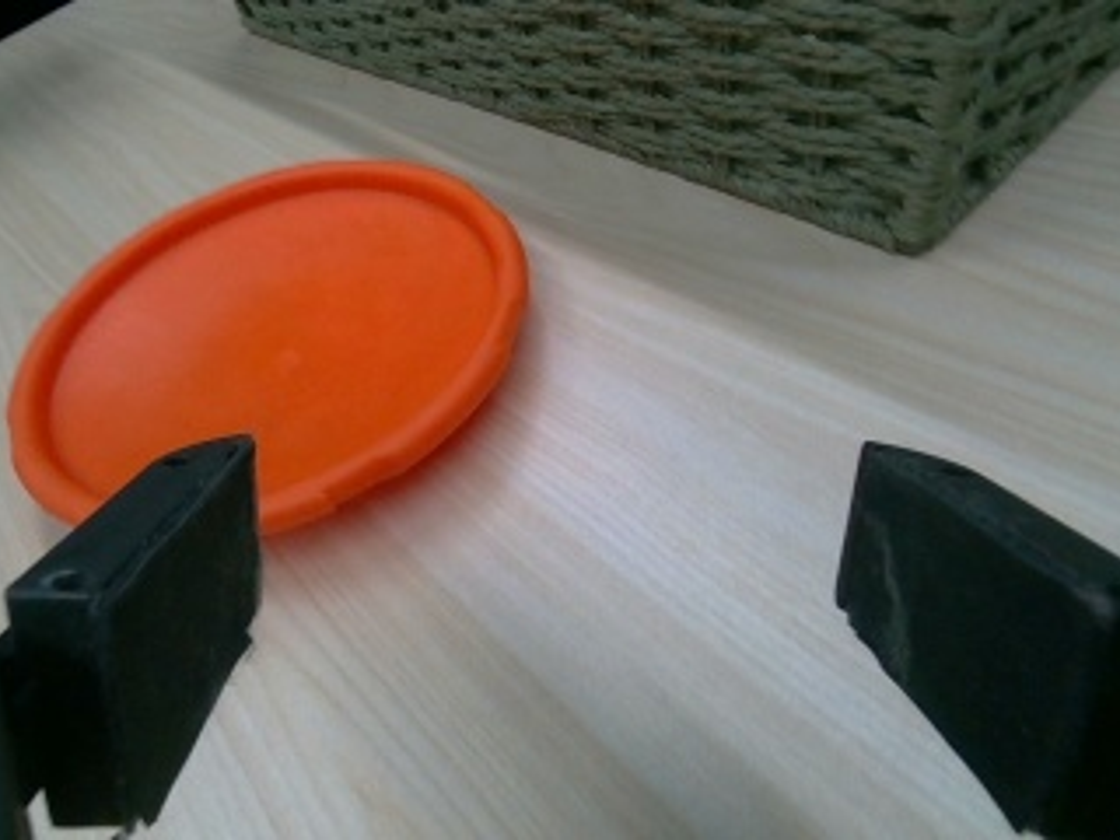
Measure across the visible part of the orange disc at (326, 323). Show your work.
Real size ≈ 15.0 cm
Endpoints: (23, 475), (512, 231)
Size in pixels = √((512 - 23)² + (475 - 231)²) = 546 px
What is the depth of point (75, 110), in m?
0.419
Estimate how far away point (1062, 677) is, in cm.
6.4
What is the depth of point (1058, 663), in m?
0.065
